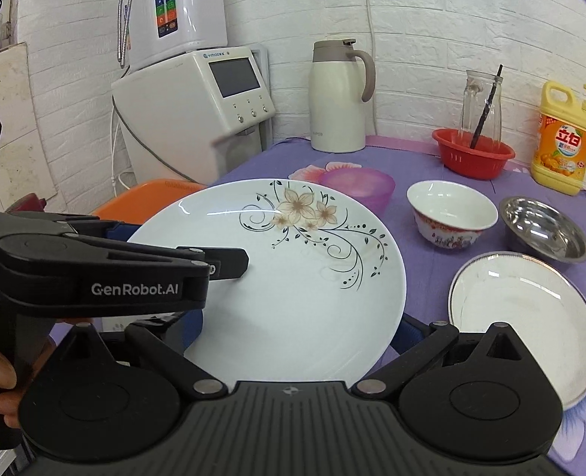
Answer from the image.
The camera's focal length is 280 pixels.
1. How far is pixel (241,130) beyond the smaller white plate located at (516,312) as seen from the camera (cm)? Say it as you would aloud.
Forty-six centimetres
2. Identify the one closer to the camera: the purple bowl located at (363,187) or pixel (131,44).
The purple bowl located at (363,187)
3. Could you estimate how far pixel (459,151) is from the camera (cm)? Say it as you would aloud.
Forty-three centimetres
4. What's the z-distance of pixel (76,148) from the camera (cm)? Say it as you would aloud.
Sixty-six centimetres
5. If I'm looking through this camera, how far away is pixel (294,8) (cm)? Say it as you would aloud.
Fifty-four centimetres
